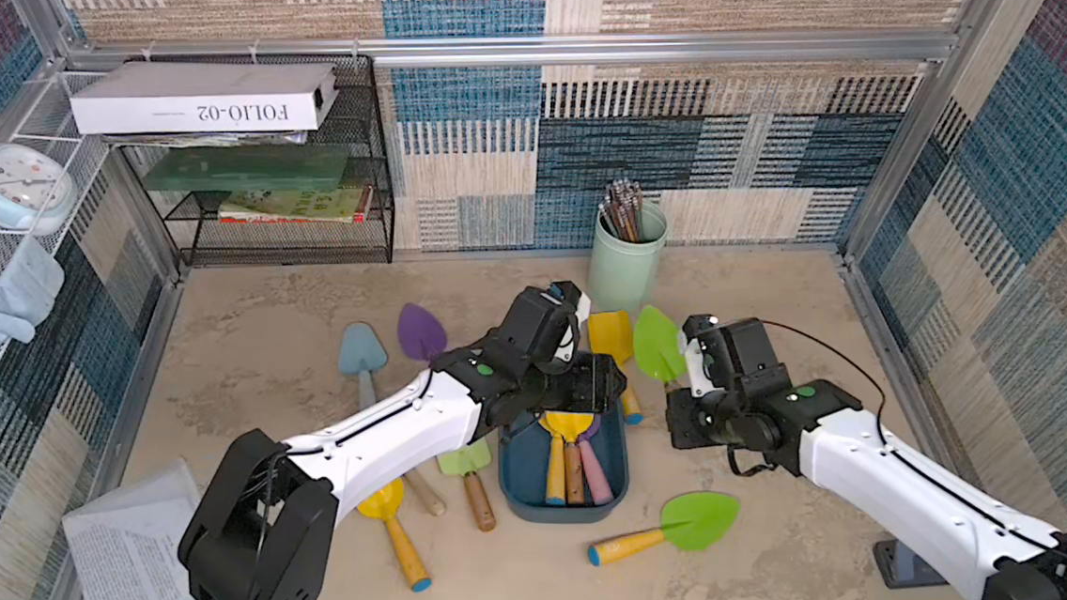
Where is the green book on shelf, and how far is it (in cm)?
(177, 171), 100.7 cm
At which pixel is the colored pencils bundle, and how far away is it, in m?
(622, 205), 1.052 m
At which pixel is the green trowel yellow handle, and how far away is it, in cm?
(692, 521), 92.8 cm
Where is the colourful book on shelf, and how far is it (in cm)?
(328, 205), 102.6 cm
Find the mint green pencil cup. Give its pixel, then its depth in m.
(625, 275), 1.091 m
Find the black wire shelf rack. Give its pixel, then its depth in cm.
(323, 197), 103.8 cm
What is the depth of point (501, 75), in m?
1.016
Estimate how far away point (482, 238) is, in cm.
124.8
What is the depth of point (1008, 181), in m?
0.901
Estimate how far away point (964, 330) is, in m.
1.000
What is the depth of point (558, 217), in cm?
121.8
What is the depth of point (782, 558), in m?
0.897
